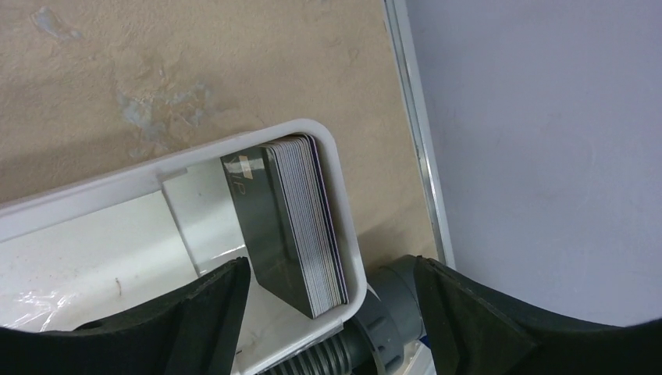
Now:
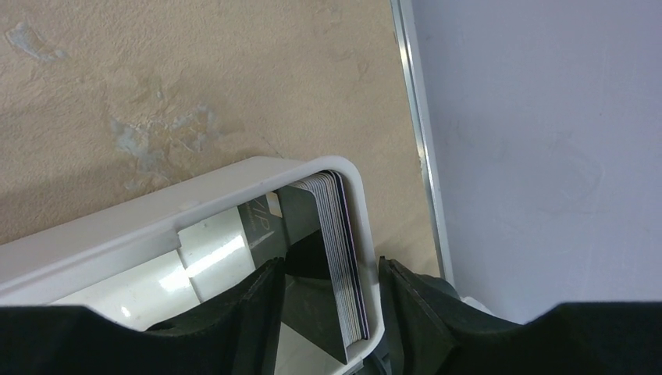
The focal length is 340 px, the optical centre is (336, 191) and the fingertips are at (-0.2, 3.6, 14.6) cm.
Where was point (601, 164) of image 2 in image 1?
[591, 144]
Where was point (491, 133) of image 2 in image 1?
[485, 120]
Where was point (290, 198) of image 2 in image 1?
[272, 160]
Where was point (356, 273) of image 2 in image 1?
[334, 244]
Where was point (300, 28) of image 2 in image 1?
[292, 16]
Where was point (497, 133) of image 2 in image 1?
[491, 120]
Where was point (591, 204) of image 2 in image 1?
[585, 185]
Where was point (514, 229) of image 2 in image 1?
[512, 215]
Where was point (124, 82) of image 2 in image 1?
[130, 60]
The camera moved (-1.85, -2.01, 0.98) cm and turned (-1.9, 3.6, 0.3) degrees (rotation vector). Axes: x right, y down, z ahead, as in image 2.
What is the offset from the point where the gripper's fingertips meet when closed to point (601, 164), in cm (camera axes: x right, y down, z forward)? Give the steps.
Match in image 1: (591, 144)
Lens distortion: small
With the camera's turn undone = (591, 144) rotated by (1.9, -3.6, -0.3) degrees = (560, 134)
Parallax in x = 560 − 601 = -41 px
Pixels from centre = 560 − 336 = 224 px
Depth = (focal length × move right − pixels from centre × move ahead) ÷ parallax = (340 × (-1.85) − 224 × 0.98) ÷ (-41) = (-629 − 219.52) ÷ (-41) = -848.52 ÷ (-41) = 20.7 cm
Right of the camera ≈ 16.4 cm
Down from the camera ≈ -1.7 cm
Offset = (right, down, depth) − fingertips = (16.4, -1.7, 20.7) − (-0.2, 3.6, 14.6) = (16.6, -5.3, 6.1) cm
Between the fingers? no
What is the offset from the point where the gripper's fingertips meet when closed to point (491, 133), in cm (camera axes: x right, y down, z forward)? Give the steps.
Match in image 1: (485, 120)
Lens distortion: small
With the camera's turn undone = (485, 120) rotated by (1.9, -3.6, -0.3) degrees = (461, 109)
Parallax in x = 461 − 491 = -30 px
Pixels from centre = 461 − 336 = 125 px
Depth = (focal length × move right − pixels from centre × move ahead) ÷ parallax = (340 × (-1.85) − 125 × 0.98) ÷ (-30) = (-629 − 122.5) ÷ (-30) = -751.5 ÷ (-30) = 25.1 cm
Right of the camera = (x − centre x) × depth ÷ focal length = (491 − 336) × 25.1 ÷ 340 = 11.4 cm
Down from the camera = (y − centre y) × depth ÷ focal length = (133 − 191) × 25.1 ÷ 340 = -4.3 cm
Offset = (right, down, depth) − fingertips = (11.4, -4.3, 25.1) − (-0.2, 3.6, 14.6) = (11.6, -7.9, 10.5) cm
Between the fingers? no
